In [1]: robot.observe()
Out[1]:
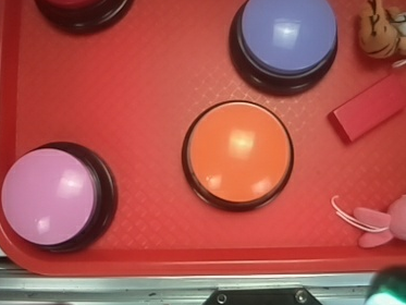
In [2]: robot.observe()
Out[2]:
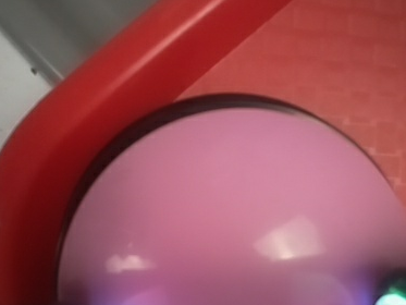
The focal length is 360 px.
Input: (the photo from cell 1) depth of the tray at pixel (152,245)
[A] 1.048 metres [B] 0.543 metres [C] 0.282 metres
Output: [C]
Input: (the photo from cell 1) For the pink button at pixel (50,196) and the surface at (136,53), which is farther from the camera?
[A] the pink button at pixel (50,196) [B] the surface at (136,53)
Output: [B]
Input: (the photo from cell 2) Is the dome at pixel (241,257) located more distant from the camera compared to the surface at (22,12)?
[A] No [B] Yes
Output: [A]
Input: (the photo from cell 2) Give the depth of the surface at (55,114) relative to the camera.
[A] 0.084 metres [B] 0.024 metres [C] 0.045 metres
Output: [A]
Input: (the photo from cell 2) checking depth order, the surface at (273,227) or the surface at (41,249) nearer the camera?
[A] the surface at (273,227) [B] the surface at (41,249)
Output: [A]
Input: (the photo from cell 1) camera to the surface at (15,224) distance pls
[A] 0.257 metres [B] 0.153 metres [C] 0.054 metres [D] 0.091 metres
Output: [A]
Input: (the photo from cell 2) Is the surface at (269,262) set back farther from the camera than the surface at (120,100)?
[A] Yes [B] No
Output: [B]
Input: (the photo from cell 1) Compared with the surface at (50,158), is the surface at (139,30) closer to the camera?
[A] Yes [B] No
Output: [B]
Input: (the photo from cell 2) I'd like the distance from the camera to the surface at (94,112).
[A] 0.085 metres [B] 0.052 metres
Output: [A]
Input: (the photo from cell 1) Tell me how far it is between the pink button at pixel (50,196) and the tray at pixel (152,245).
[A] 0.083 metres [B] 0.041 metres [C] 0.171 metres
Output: [A]
